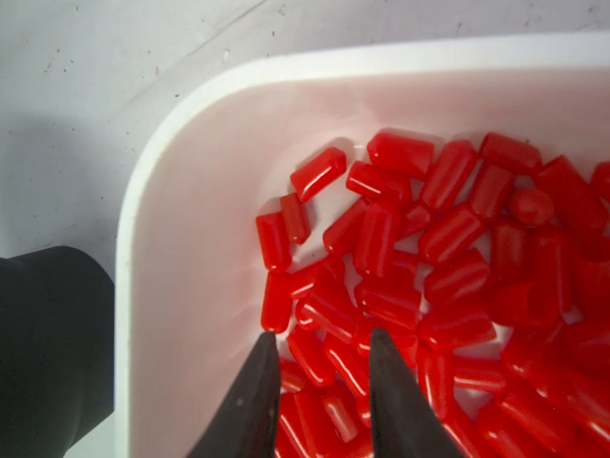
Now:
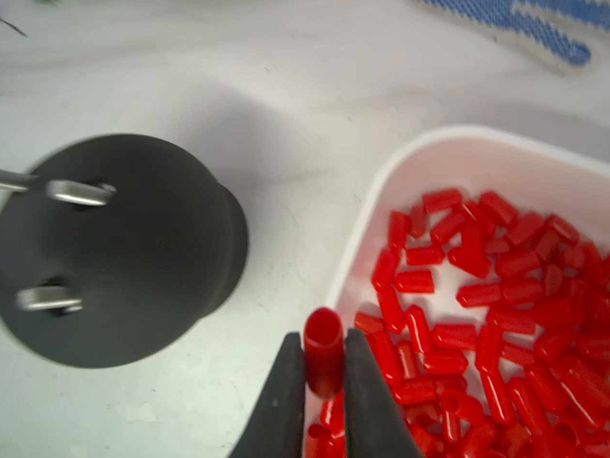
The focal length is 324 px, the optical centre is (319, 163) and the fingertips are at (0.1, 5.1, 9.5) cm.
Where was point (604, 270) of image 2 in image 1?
[595, 201]
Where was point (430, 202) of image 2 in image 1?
[301, 182]
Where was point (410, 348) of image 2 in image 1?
[340, 397]
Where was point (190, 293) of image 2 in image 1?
out of view
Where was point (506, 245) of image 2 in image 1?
[425, 212]
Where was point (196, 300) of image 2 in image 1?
out of view
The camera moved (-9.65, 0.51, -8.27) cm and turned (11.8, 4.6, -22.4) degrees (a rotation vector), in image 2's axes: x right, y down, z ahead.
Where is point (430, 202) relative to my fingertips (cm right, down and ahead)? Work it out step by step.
In image 1: (301, 182)
Lens distortion: small
Without the rotation = (301, 182) rotated by (-11.8, -4.6, 22.4) degrees = (255, 236)
Shift in x = 255 - 430 = -175 px
Pixels from centre = 255 - 319 = -64 px
Depth = (focal length · move right - pixels from centre · move ahead) / shift = (324 · (-9.65) - (-64) · (-8.27)) / (-175) = (-3126.6 - 529.28) / (-175) = -3655.88 / (-175) = 20.9 cm
Right of the camera ≈ 7.2 cm
Down from the camera ≈ 2.3 cm
From the fingertips = (right, down, depth) - fingertips = (7.2, 2.3, 20.9) - (0.1, 5.1, 9.5) = (7.1, -2.8, 11.4) cm
Between the fingers? no
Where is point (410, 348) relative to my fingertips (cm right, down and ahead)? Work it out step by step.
In image 1: (340, 397)
Lens distortion: small
Without the rotation = (340, 397) rotated by (-11.8, -4.6, 22.4) degrees = (191, 502)
Shift in x = 191 - 410 = -219 px
Pixels from centre = 191 - 319 = -128 px
Depth = (focal length · move right - pixels from centre · move ahead) / shift = (324 · (-9.65) - (-128) · (-8.27)) / (-219) = (-3126.6 - 1058.56) / (-219) = -4185.16 / (-219) = 19.1 cm
Right of the camera ≈ 5.4 cm
Down from the camera ≈ 10.2 cm
From the fingertips = (right, down, depth) - fingertips = (5.4, 10.2, 19.1) - (0.1, 5.1, 9.5) = (5.3, 5.1, 9.6) cm
Between the fingers? no
